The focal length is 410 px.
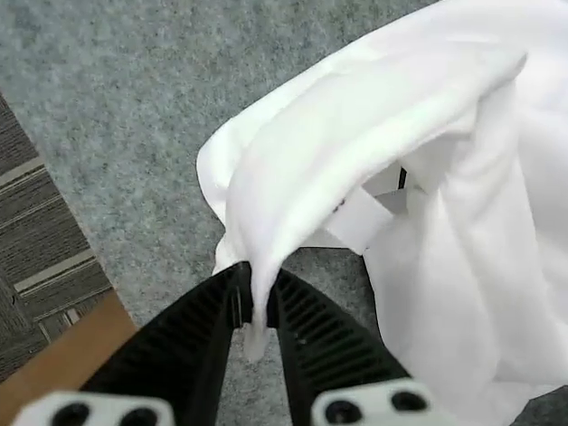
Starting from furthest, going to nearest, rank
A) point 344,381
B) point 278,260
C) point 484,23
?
point 484,23, point 278,260, point 344,381

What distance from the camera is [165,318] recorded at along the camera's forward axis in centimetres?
10.2

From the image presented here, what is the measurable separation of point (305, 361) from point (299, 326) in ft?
0.04

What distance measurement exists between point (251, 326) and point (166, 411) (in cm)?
5.8

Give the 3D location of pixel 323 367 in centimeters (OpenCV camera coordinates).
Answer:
(0.8, 3.3, 8.8)

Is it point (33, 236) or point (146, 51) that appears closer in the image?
point (146, 51)

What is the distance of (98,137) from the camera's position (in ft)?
0.70

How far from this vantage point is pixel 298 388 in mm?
84

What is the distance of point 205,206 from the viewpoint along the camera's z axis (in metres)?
0.22

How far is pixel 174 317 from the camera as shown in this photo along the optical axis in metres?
0.10

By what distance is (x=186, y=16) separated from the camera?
0.647ft

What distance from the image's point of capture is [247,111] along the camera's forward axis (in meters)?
0.20

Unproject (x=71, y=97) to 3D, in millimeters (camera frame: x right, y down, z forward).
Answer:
(-111, -61, 212)

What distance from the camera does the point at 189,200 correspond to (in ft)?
0.71

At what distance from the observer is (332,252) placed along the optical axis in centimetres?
21.7

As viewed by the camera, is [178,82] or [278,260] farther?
[178,82]

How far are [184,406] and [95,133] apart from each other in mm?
178

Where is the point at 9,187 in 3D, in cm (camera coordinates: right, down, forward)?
(-72.2, -6.7, 106.3)

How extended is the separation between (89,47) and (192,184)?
8.6 centimetres

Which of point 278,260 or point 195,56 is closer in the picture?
point 278,260

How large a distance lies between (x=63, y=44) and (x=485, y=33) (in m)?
0.20

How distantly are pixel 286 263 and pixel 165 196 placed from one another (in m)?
0.07

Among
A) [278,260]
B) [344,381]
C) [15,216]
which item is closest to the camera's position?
[344,381]
